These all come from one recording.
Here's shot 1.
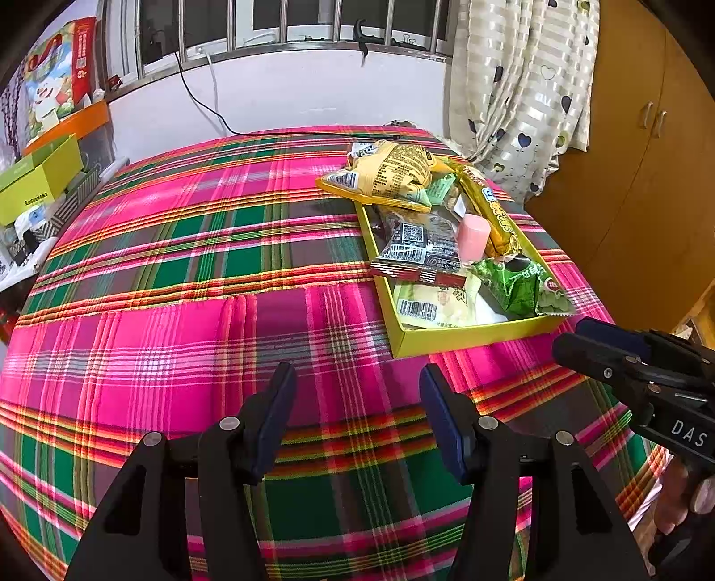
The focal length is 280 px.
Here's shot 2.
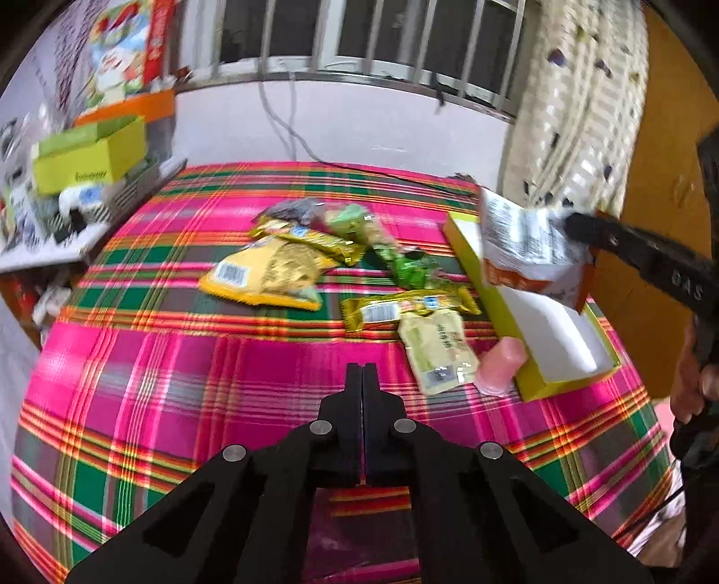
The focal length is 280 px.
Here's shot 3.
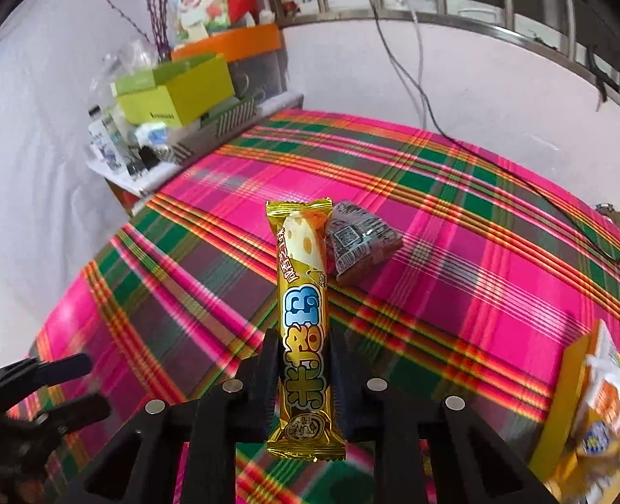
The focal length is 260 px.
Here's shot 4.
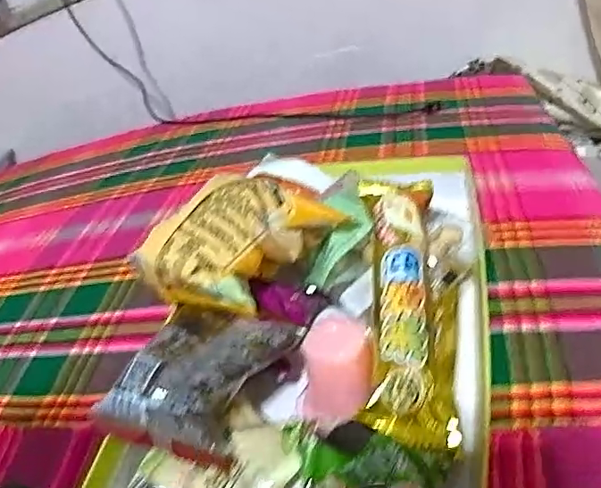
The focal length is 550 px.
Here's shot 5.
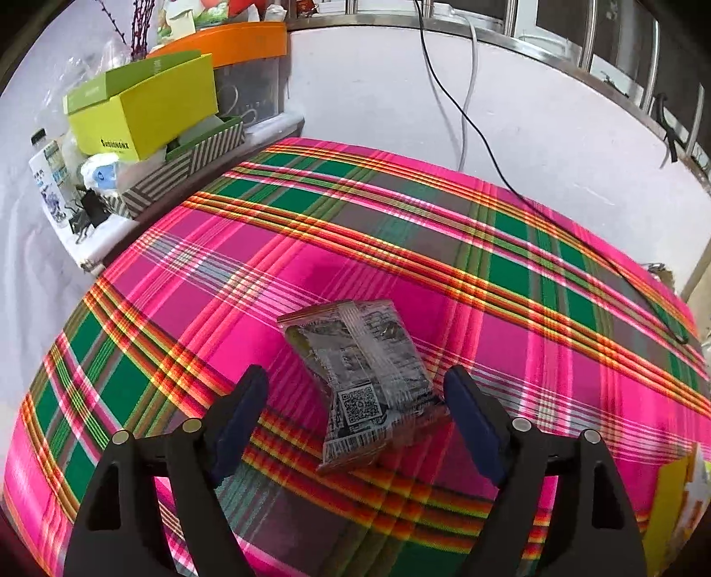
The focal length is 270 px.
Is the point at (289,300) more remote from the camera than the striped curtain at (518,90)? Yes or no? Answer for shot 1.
no
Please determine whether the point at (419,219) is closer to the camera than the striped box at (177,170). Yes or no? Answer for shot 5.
yes
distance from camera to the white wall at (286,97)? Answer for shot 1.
0.572 m
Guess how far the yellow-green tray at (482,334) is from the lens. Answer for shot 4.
0.221 m
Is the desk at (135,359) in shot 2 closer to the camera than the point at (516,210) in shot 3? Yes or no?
yes
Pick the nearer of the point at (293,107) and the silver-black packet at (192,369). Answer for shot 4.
the silver-black packet at (192,369)
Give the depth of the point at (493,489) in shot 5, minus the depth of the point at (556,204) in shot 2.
-0.615 m
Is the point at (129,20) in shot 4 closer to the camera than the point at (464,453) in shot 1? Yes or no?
no
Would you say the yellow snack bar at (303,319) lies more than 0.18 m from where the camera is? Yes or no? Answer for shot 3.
no
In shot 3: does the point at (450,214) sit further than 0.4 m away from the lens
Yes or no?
no
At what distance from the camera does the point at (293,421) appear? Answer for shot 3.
0.090 m
